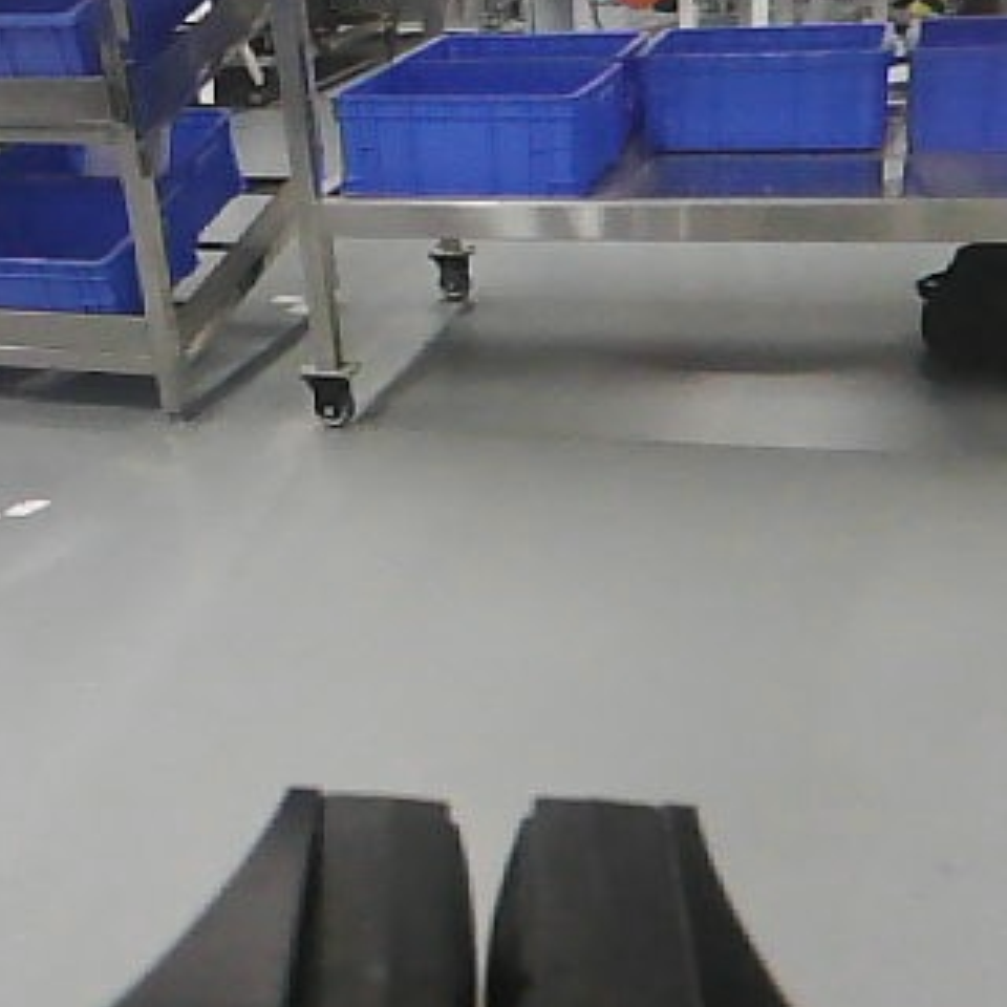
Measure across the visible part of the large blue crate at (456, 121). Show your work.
Physical size ≈ 48.6 cm
Endpoints: (341, 121), (634, 121)
Apparent size = 634 − 341 = 293 px
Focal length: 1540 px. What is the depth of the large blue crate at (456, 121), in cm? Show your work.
Distance = focal length × physical size / apparent size = 1540 × 48.6 / 293 = 255.4 cm
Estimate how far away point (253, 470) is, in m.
2.398
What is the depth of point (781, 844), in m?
1.524
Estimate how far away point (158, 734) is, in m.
1.759
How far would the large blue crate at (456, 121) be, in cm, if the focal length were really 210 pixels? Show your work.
Distance = focal length × physical size / apparent size = 210 × 48.6 / 293 = 34.8 cm
